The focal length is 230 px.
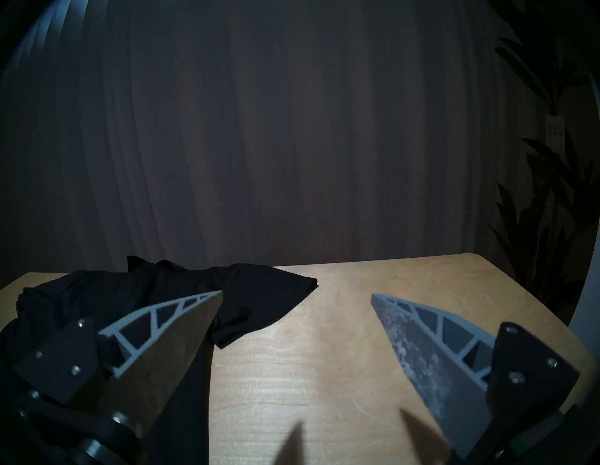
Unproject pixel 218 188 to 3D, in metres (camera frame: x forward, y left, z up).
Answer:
(1.013, 0.350, 0.190)

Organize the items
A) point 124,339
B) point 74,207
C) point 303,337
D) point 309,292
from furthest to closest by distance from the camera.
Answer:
point 74,207 → point 309,292 → point 303,337 → point 124,339

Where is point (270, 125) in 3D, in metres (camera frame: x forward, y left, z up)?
(0.924, 0.109, 0.435)

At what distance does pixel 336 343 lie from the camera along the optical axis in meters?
0.244

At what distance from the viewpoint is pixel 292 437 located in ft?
0.503

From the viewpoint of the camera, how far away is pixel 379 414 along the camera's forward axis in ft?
0.533

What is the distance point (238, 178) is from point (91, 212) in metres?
0.830

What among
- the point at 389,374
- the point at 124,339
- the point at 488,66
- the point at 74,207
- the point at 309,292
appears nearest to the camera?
the point at 124,339

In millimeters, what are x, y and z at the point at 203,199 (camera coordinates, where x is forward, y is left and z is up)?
(1027, 425, 143)

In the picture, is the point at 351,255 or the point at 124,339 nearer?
the point at 124,339

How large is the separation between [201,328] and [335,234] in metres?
0.967

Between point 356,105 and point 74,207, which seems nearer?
point 356,105

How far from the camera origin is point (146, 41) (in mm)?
807

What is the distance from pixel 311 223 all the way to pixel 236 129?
20.50 inches

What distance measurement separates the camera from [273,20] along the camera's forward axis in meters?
0.780

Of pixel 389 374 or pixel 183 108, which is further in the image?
pixel 183 108

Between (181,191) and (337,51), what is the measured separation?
877 millimetres

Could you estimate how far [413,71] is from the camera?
0.765m

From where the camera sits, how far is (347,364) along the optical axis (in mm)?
216

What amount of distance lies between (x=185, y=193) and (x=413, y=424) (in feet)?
3.619

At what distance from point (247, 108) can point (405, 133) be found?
0.642 metres

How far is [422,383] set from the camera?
0.223 feet

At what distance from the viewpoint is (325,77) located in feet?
2.710
